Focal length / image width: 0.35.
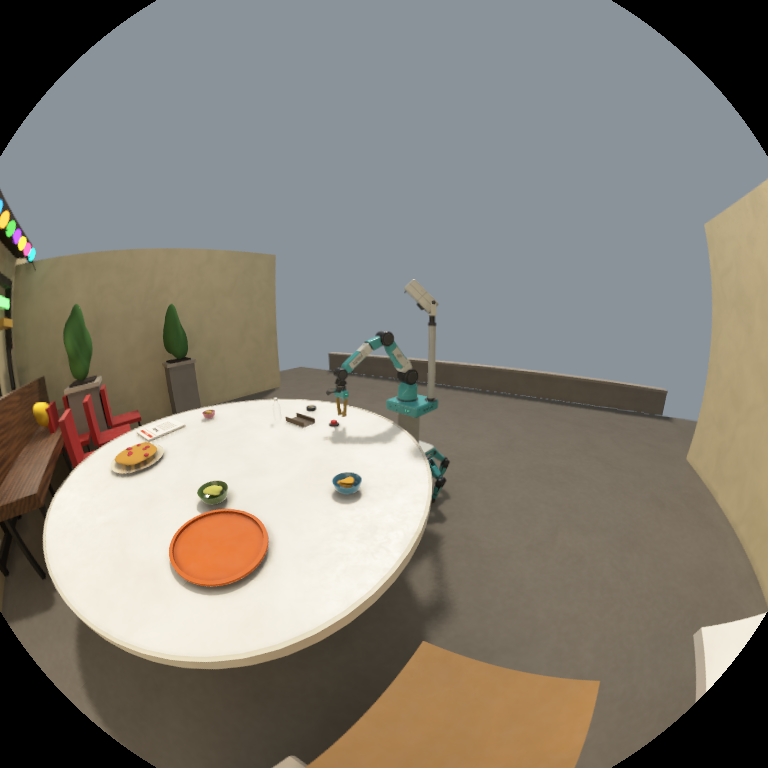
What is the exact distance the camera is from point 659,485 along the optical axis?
156.3cm

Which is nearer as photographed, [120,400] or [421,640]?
[421,640]

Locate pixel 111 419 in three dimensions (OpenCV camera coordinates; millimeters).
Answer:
(-3320, 432, 2048)

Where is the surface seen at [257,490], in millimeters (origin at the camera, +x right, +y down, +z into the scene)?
(-535, 450, 990)

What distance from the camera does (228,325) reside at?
4.563 meters

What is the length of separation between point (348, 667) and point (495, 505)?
1.613 m

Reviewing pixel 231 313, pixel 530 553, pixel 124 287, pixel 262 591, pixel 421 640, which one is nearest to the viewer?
pixel 262 591

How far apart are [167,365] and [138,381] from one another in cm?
90.5

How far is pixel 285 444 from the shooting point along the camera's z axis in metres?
1.430

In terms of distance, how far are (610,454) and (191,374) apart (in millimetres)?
5954

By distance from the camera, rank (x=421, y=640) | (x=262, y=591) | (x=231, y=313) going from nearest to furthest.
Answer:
(x=262, y=591) → (x=421, y=640) → (x=231, y=313)

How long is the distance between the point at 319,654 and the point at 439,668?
73.9 centimetres

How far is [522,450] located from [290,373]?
20.835 feet

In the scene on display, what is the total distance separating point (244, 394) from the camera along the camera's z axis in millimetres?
5076

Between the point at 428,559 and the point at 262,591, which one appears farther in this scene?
the point at 428,559

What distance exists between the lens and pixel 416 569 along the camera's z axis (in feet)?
4.443

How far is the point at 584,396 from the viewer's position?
4.158 metres

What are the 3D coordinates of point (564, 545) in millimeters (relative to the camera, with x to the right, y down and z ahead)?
(1249, 1117, 1328)

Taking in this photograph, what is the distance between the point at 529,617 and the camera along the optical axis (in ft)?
2.904

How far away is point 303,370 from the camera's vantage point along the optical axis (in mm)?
7750

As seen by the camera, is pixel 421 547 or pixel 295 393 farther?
pixel 295 393

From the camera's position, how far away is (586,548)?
1236mm

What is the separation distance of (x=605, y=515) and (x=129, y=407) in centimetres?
628.7
